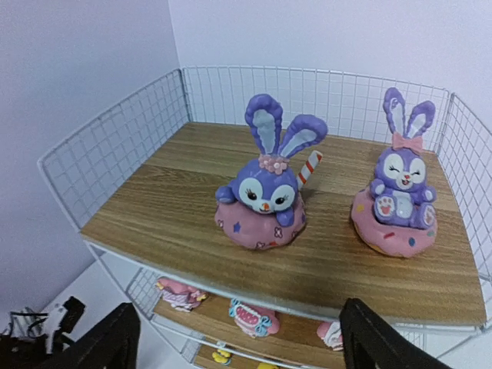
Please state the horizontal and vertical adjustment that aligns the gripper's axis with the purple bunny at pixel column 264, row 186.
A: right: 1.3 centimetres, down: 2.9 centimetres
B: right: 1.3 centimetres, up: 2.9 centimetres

B

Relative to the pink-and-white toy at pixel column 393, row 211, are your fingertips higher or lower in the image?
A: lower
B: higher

A

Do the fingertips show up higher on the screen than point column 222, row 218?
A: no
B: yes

A

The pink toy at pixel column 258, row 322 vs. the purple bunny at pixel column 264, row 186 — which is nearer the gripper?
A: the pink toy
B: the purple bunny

B

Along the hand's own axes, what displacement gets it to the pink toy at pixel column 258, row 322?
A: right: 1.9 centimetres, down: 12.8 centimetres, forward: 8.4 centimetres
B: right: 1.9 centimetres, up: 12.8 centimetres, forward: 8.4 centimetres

A

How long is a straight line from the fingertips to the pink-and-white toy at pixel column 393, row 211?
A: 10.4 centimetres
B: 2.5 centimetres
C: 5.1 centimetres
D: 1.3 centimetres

A

